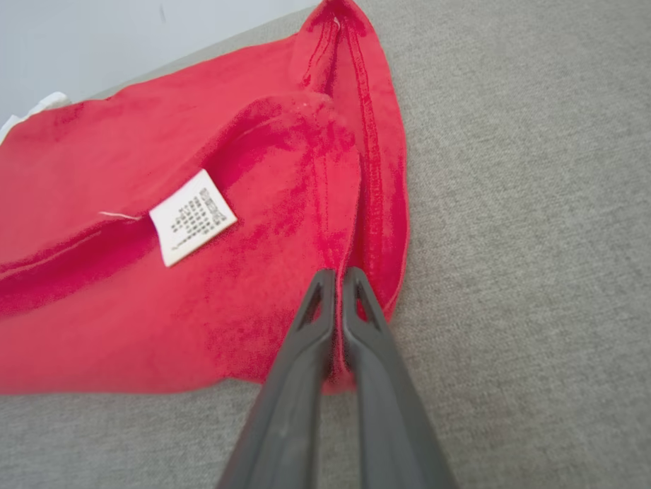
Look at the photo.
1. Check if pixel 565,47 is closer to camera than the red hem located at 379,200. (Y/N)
N
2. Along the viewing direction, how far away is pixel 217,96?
approx. 215 millimeters
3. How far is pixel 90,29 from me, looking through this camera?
approx. 432 millimeters
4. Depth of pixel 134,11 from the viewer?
approx. 423 millimeters
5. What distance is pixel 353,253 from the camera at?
approx. 121 millimeters
